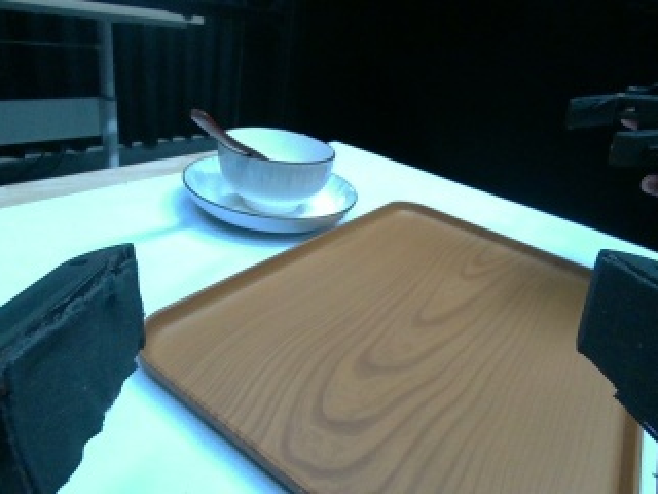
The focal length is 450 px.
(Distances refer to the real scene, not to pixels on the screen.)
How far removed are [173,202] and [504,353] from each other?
337 millimetres

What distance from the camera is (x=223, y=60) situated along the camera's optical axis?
252.4 cm

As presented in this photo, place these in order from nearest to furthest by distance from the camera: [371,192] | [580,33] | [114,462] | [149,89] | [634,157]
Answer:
[114,462], [634,157], [371,192], [580,33], [149,89]

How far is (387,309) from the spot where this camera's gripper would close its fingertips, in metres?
0.24

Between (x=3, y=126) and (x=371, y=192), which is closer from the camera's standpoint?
(x=371, y=192)

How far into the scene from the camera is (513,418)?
0.863 ft

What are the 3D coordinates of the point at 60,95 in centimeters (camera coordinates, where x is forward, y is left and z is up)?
(184.0, 113.0, 63.7)

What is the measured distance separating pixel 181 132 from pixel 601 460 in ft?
8.55

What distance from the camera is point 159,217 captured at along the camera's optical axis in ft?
1.38

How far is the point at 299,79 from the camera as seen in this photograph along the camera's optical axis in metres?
1.62

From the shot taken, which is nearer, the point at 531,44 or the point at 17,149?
the point at 531,44

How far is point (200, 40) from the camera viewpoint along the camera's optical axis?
2.37 meters

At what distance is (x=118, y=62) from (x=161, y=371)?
7.489 feet

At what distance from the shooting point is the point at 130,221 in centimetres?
40.4

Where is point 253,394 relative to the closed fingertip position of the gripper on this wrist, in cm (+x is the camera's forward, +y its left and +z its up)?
(13.2, 4.9, -7.4)

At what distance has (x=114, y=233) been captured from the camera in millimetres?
378

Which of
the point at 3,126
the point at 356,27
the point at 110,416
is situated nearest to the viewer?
the point at 110,416

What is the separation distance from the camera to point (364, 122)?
147.6cm

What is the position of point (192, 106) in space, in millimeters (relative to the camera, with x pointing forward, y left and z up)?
(2501, 775, 797)

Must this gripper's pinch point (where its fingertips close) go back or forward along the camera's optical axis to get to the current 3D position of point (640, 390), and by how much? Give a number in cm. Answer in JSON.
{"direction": "back", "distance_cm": 3.7}

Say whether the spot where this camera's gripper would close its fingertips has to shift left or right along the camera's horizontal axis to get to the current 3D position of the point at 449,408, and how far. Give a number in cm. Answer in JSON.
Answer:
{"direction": "right", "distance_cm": 6.3}

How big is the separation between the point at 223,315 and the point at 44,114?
1.72m

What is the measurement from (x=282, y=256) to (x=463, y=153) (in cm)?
99.2

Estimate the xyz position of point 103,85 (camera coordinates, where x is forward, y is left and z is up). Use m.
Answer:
(1.671, 0.858, 0.615)

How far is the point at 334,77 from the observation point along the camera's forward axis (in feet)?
4.98

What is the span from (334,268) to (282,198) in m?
0.09

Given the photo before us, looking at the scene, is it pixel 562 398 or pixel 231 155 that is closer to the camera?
pixel 562 398
